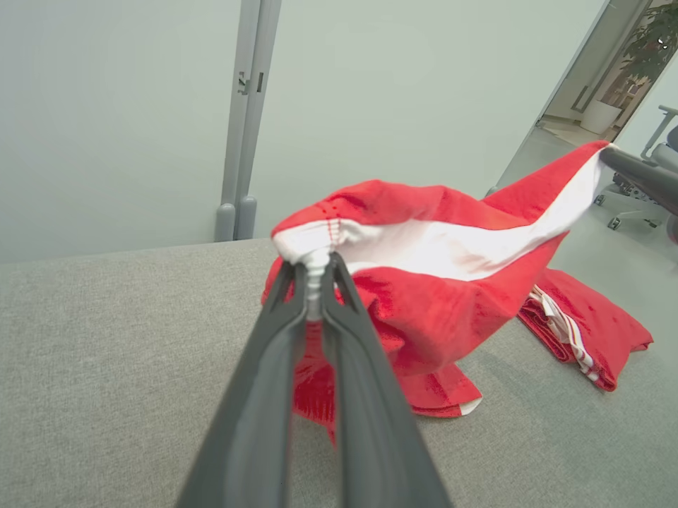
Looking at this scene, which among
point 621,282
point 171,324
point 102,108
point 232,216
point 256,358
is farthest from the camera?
point 621,282

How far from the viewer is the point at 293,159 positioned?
72.0 cm

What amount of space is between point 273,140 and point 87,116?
0.319m

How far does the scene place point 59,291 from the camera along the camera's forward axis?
280 mm

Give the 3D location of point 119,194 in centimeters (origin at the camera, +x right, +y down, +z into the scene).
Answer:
(-38.0, -10.4, 55.3)

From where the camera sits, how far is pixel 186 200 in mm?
628

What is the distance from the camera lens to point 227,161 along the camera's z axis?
0.630 meters

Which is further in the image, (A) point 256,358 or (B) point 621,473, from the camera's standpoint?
(B) point 621,473

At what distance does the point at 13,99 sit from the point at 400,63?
0.666 meters

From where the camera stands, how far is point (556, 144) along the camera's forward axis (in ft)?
10.922

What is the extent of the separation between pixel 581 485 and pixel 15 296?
0.506 m

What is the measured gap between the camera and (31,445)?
18.9cm

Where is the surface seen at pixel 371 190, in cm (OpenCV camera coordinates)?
(0.9, -1.9, 10.1)

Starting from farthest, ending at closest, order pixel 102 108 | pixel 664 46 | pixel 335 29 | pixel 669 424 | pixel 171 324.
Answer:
pixel 664 46
pixel 335 29
pixel 102 108
pixel 669 424
pixel 171 324

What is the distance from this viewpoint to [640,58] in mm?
3230

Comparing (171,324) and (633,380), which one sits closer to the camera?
(171,324)

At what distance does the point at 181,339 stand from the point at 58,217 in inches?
17.23

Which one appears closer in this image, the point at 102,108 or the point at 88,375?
the point at 88,375

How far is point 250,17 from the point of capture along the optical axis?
50.2 centimetres

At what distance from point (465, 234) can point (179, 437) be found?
0.726 feet

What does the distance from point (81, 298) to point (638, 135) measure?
3.815 m

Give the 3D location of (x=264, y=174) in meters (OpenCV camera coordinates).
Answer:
(-0.156, -0.168, 0.705)

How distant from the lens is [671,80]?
8.659 feet
